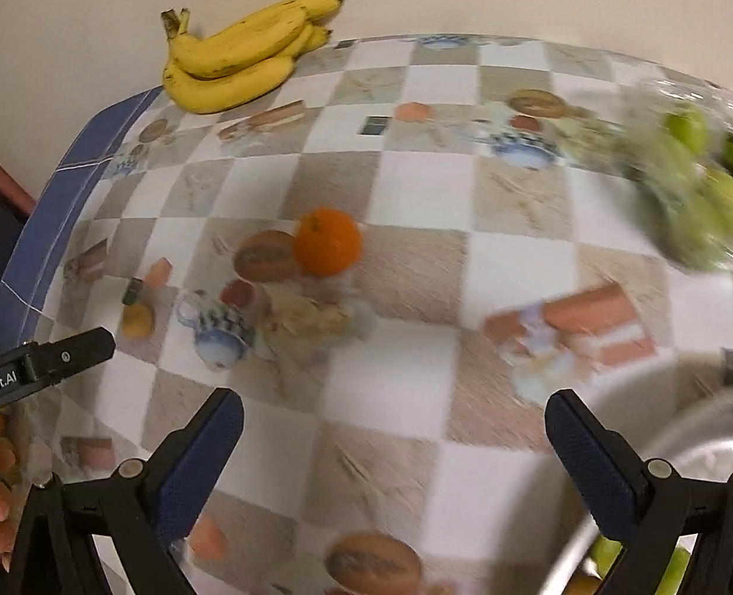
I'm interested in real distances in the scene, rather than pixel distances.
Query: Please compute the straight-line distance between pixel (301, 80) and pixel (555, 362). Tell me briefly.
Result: 34.7 cm
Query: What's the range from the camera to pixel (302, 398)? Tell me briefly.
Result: That's 19.6 cm.
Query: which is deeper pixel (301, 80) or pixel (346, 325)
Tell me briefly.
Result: It's pixel (301, 80).
